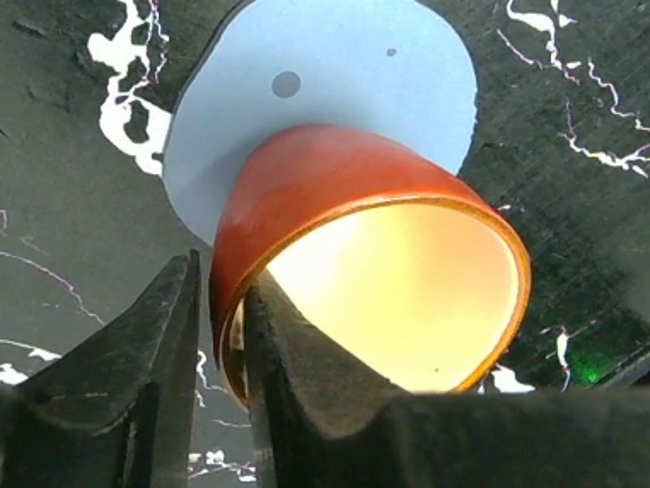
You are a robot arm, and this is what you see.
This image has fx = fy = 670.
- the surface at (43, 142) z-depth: 15.2 cm
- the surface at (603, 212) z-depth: 22.1 cm
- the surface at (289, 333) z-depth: 10.1 cm
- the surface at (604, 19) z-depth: 17.7 cm
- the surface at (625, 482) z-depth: 3.5 cm
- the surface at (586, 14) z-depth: 17.5 cm
